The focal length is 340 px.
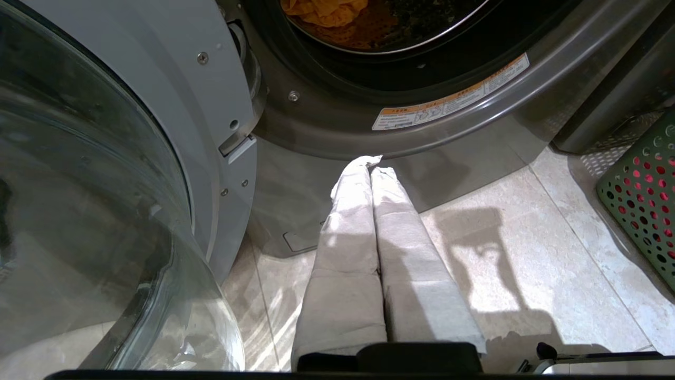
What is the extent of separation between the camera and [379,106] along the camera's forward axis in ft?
1.502

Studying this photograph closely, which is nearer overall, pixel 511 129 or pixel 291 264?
pixel 511 129

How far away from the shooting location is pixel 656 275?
683 mm

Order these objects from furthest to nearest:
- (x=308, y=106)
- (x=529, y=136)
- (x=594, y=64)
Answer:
1. (x=529, y=136)
2. (x=594, y=64)
3. (x=308, y=106)

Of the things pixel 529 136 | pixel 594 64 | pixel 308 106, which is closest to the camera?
pixel 308 106

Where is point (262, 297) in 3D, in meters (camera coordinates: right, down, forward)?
(-0.159, 0.211, 0.711)

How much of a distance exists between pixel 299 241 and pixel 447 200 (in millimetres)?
338

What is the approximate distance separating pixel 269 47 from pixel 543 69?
1.336 ft

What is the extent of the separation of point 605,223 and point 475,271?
1.055 ft

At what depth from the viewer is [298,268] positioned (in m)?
0.734

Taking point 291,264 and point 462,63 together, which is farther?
point 291,264

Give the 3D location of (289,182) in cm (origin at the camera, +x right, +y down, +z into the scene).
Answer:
(-7.1, -1.9, 49.0)

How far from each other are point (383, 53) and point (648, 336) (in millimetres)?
698

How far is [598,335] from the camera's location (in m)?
0.628

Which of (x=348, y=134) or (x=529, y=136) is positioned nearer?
(x=348, y=134)

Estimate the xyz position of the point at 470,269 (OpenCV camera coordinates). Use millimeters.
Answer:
(260, 147, 685)

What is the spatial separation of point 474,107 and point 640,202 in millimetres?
426

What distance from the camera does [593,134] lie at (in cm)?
74.9

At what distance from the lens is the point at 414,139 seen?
0.520 m

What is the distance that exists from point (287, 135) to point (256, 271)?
417mm

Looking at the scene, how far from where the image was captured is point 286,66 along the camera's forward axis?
35.1cm

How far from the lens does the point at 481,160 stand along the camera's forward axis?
0.657 metres

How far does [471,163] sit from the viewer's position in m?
0.652
